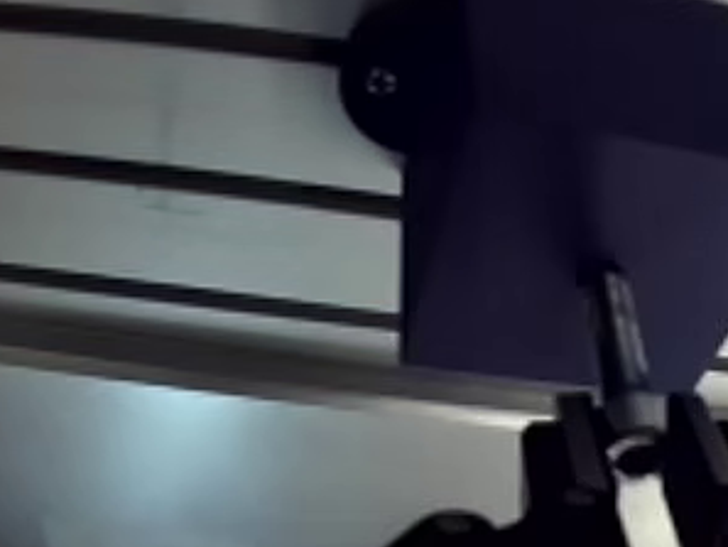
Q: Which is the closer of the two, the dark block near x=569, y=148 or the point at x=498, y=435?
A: the dark block near x=569, y=148
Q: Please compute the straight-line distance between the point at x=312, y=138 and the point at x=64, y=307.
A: 0.115 m
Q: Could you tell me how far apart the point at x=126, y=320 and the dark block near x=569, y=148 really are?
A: 0.194 m
